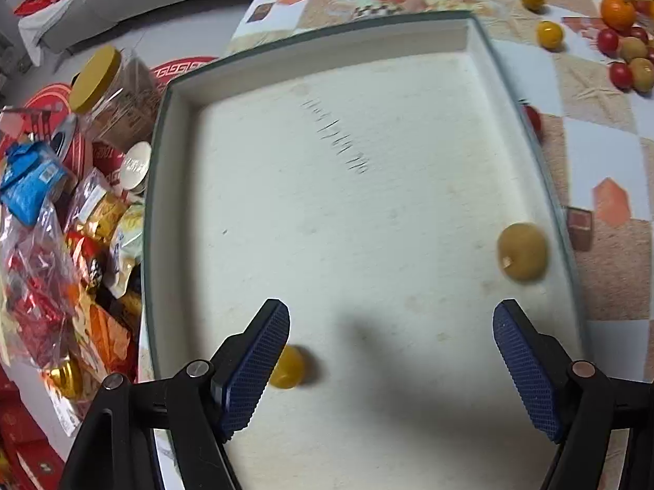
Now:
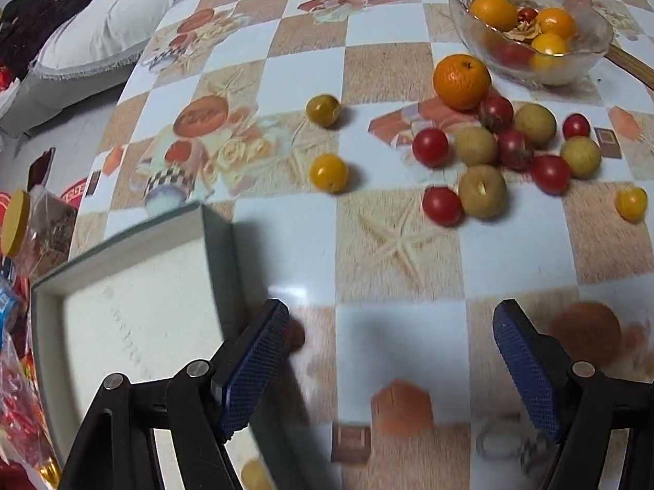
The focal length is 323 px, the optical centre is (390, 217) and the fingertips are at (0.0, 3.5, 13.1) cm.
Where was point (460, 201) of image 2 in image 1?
[632, 75]
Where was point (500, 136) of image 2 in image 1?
[647, 48]
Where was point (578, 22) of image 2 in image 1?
out of view
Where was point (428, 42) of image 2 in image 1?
out of view
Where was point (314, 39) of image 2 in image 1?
out of view
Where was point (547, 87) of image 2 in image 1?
out of view
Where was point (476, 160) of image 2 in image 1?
[638, 55]
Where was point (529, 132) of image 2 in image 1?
out of view
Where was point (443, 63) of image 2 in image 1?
out of view
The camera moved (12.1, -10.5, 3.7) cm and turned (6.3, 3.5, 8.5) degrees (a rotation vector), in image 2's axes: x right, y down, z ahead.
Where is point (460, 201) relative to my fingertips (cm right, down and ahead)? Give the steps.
In image 1: (632, 75)
Lens distortion: too large to triangulate
Estimated depth ≈ 16.2 cm
Right of the camera = (x − centre x) × depth ÷ focal length = (460 − 390) × 16.2 ÷ 323 = 3.5 cm
Down from the camera = (y − centre y) × depth ÷ focal length = (201 − 217) × 16.2 ÷ 323 = -0.8 cm
From the fingertips = (right, down, depth) − fingertips = (3.5, -0.8, 16.2) − (0.0, 3.5, 13.1) = (3.5, -4.3, 3.1) cm
Between the fingers? no
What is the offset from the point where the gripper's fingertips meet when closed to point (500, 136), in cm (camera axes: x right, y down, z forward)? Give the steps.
In image 1: (647, 48)
Lens distortion: too large to triangulate
Estimated depth ≈ 17.1 cm
Right of the camera ≈ 6.2 cm
Down from the camera ≈ -4.6 cm
From the fingertips = (right, down, depth) − fingertips = (6.2, -4.6, 17.1) − (0.0, 3.5, 13.1) = (6.2, -8.1, 4.0) cm
Between the fingers? no
